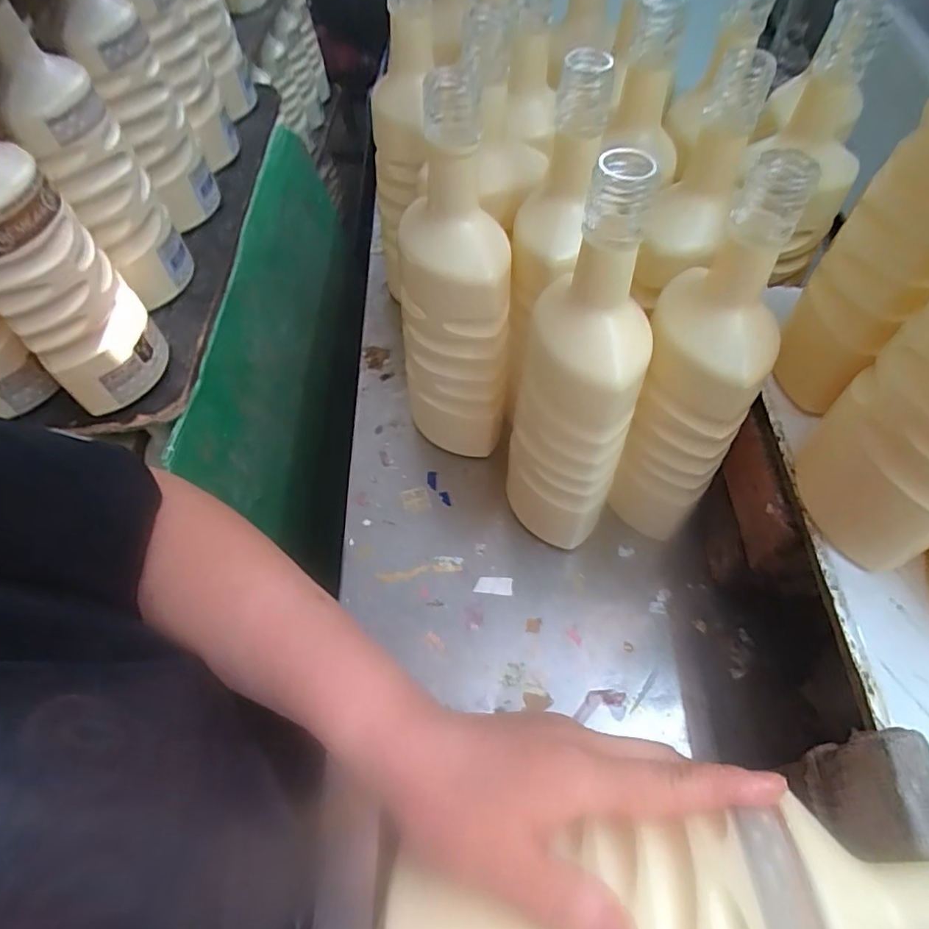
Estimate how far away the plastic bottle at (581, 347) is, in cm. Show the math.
Opposite edges: (631, 148), (551, 547)
Actual size ≈ 25.9 cm
Size in the image = √((631 - 551)² + (547 - 148)²) = 407 px
Focal length ≈ 560 px
Distance from the camera = focal length · actual size / size in the image = 560 · 25.9 / 407 = 35.6 cm
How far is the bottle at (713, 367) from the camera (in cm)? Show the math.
Opposite edges: (761, 157), (668, 538)
Actual size ≈ 25.2 cm
Size in the image = √((761 - 668)² + (538 - 157)²) = 392 px
Distance from the camera = focal length · actual size / size in the image = 560 · 25.2 / 392 = 36.0 cm
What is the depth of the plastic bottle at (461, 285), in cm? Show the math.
Opposite edges: (454, 66), (454, 455)
Actual size ≈ 27.3 cm
Size in the image = 455 - 66 = 389 px
Distance from the camera = focal length · actual size / size in the image = 560 · 27.3 / 389 = 39.3 cm
